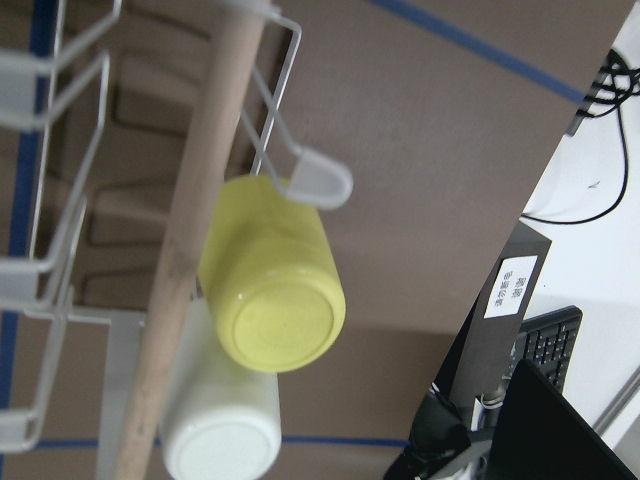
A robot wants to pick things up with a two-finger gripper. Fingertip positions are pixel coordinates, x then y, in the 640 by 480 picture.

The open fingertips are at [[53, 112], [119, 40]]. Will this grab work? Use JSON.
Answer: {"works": true}

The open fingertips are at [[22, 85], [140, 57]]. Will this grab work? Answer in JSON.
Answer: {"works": true}

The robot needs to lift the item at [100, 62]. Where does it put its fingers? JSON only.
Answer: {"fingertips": [[50, 118], [120, 32]]}

